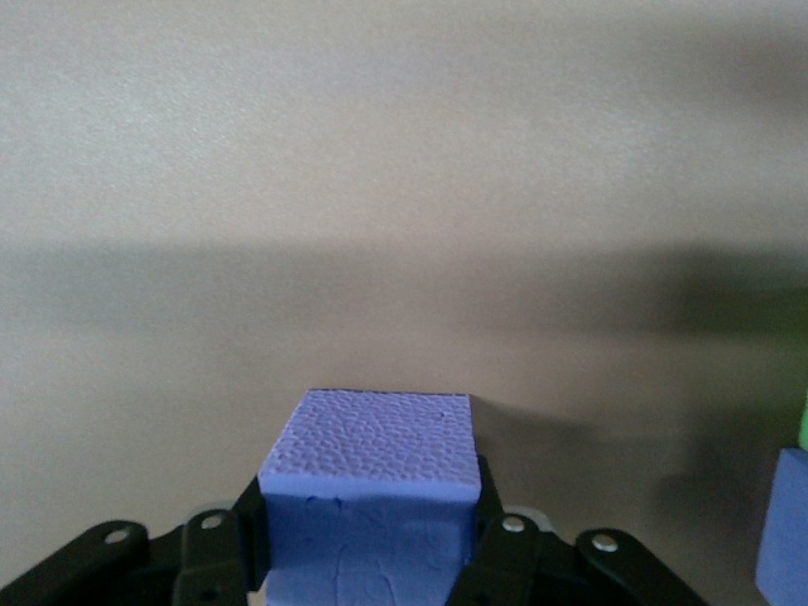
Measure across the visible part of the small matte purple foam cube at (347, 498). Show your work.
Real size ≈ 5.4 cm
Edges: (264, 498), (477, 498)
Apparent size = 477 - 264 = 213 px
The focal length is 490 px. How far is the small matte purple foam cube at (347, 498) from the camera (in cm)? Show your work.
Distance = focal length × real size / apparent size = 490 × 5.4 / 213 = 12.4 cm
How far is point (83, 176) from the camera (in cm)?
16.8
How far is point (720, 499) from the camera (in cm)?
18.3
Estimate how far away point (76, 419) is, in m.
0.19
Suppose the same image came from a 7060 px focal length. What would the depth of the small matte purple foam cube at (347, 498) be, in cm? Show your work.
Distance = focal length × real size / apparent size = 7060 × 5.4 / 213 = 179.0 cm
